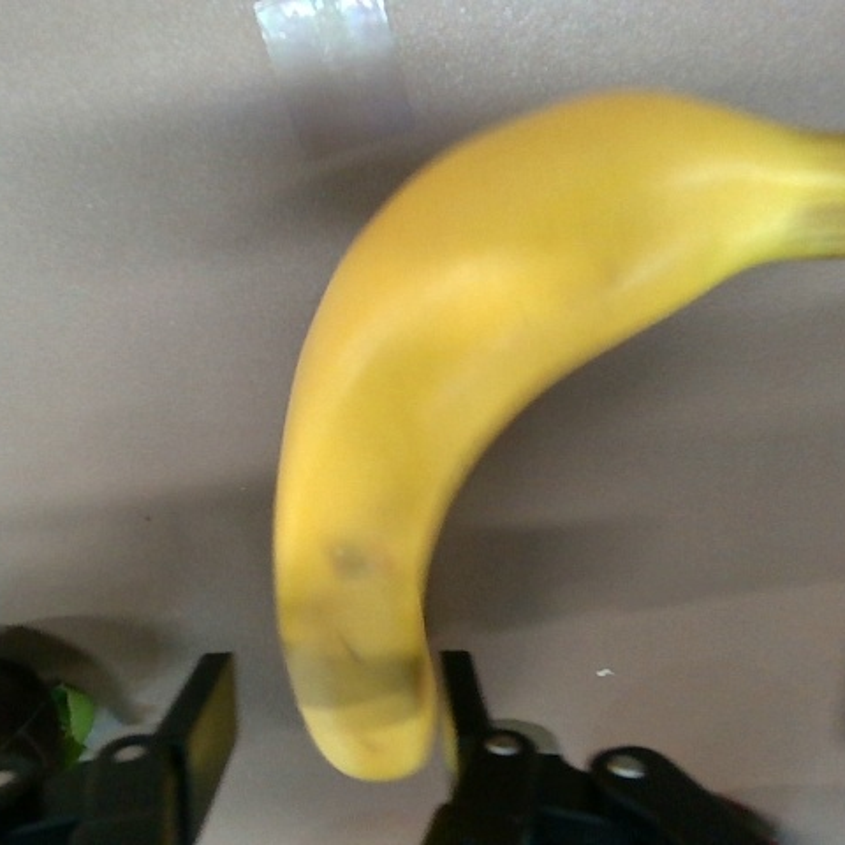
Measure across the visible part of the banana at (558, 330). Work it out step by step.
Actual size ≈ 12.4 cm
Endpoints: (277, 610), (768, 123)
Size in the image = √((768 − 277)² + (610 − 123)²) = 692 px
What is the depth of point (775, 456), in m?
0.164
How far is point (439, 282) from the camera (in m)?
0.103
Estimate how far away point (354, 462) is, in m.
0.118
